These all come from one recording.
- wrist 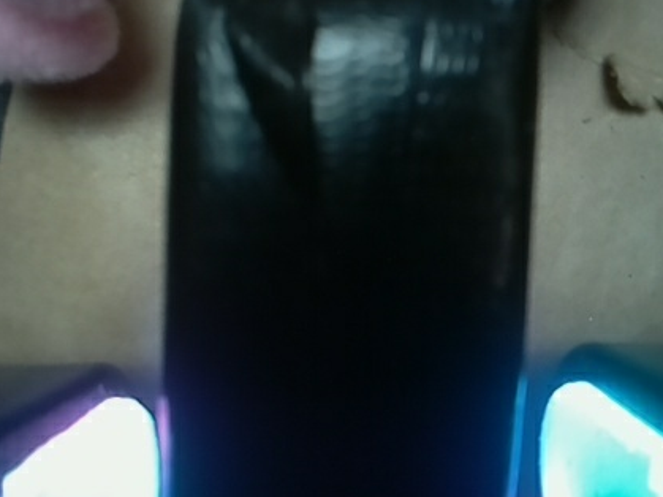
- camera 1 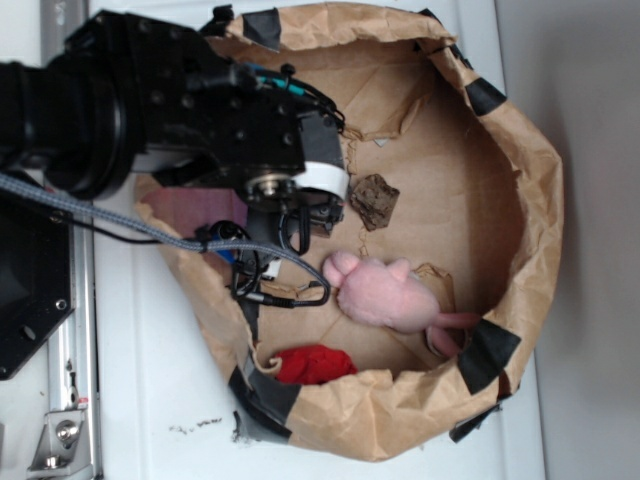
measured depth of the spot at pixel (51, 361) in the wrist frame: 6.8 cm.
